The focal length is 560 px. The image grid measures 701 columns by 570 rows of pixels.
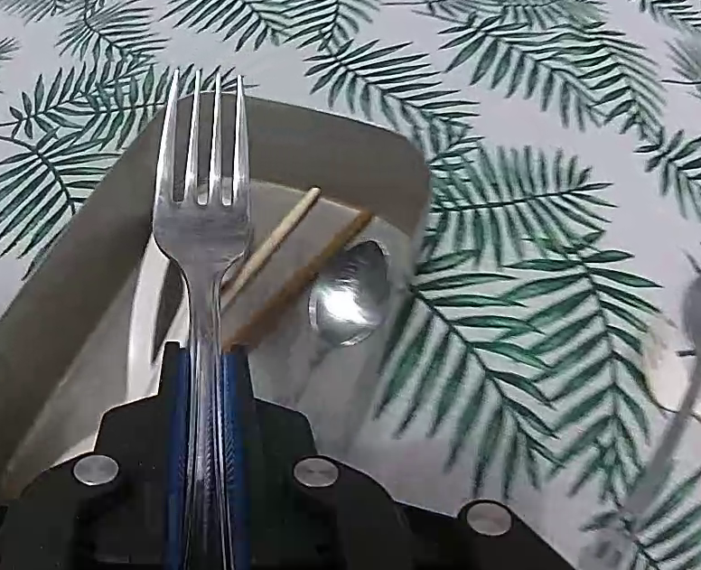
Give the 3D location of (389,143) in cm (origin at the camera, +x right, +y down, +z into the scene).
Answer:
(1.7, -5.5, 21.6)

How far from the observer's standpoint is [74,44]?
0.343 metres

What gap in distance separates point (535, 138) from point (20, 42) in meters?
0.382

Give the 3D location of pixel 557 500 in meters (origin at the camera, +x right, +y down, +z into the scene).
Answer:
(0.084, 0.082, 0.193)

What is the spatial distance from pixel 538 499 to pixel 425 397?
0.204 feet

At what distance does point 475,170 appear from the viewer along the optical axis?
27.7 centimetres

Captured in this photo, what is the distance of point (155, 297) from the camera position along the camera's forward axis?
209mm

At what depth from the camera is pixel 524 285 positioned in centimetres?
24.1

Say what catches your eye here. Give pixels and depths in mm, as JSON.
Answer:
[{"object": "fork", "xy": [203, 240], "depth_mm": 139}]

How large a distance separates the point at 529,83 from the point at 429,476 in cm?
23.6

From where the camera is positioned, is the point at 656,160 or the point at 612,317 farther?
the point at 656,160

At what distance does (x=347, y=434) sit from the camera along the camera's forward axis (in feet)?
0.677

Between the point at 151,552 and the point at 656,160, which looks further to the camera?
the point at 656,160

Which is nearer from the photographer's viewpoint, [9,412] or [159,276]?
[9,412]

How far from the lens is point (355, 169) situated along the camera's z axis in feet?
0.774

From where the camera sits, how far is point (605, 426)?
0.208 m

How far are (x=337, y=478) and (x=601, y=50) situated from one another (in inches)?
14.40

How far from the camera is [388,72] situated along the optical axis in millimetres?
317
